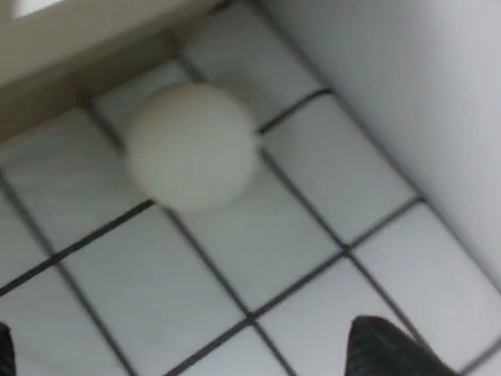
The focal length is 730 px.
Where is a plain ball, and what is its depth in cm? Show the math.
Location: (192, 139)
Opposite edges: (126, 147), (258, 147)
Size in the image = 258 − 126 = 132 px
Physical size ≈ 4.5 cm
Distance = focal length × physical size / size in the image = 730 × 4.5 / 132 = 24.9 cm
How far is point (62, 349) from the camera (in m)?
0.218
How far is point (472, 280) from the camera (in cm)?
24.2
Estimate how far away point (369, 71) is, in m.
0.240
